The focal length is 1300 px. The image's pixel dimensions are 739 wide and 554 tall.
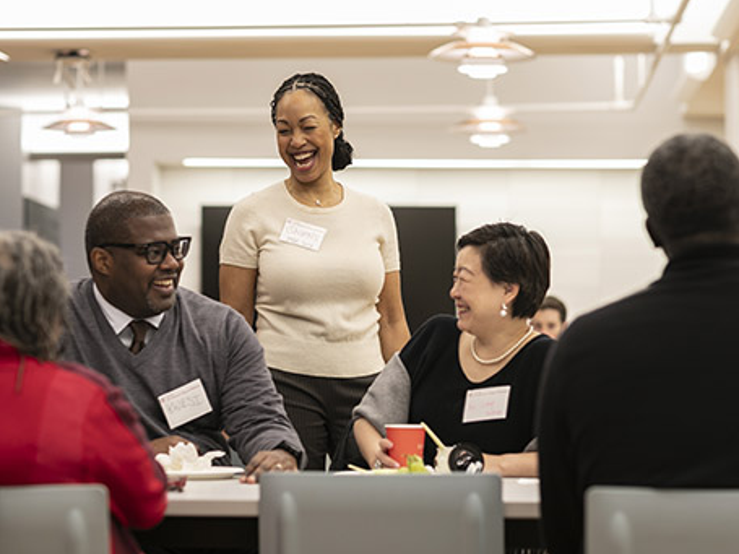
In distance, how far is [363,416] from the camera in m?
3.41

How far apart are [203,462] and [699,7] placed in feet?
19.3

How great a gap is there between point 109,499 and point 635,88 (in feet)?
26.7

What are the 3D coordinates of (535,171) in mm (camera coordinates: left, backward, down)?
(-1260, -9908, -803)

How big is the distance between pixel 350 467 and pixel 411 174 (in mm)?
6874

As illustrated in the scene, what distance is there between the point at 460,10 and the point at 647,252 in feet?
9.82

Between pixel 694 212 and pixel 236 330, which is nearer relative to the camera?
pixel 694 212

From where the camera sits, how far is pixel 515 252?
342cm

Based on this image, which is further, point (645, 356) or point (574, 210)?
point (574, 210)

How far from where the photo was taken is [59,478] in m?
2.14

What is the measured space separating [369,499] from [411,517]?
0.27ft

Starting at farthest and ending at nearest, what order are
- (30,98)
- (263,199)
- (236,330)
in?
(30,98)
(263,199)
(236,330)

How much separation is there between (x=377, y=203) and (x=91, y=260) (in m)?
1.07

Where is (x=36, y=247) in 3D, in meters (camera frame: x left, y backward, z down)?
(0.57, -2.22, -0.05)

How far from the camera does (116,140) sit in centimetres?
1481

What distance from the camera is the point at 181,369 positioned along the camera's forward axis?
333 centimetres

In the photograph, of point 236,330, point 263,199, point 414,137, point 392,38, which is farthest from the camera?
point 414,137

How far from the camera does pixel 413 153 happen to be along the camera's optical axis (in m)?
9.66

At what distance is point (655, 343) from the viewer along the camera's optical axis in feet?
6.72

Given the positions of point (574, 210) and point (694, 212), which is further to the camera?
point (574, 210)

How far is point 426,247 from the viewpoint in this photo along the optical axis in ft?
31.5

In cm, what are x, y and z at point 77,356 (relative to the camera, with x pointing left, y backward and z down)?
(75, -331, 20)

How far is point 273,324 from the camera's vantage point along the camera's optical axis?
12.9ft
